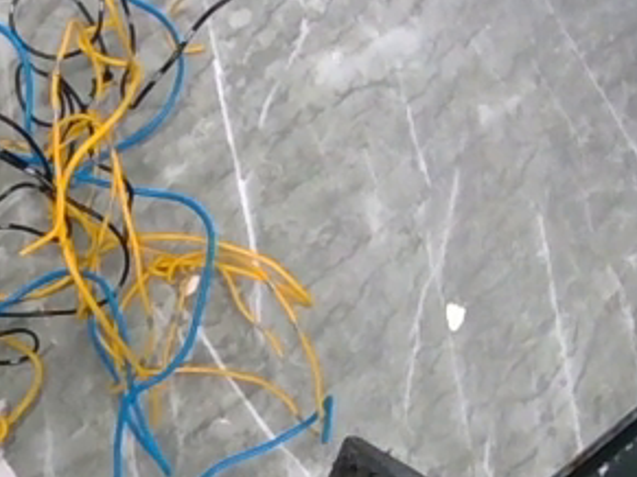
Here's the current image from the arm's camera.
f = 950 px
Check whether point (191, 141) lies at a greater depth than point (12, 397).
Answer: yes
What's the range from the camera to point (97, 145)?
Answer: approximately 30.8 cm
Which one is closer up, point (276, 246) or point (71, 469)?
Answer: point (71, 469)
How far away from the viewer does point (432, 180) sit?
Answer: approximately 37.6 cm
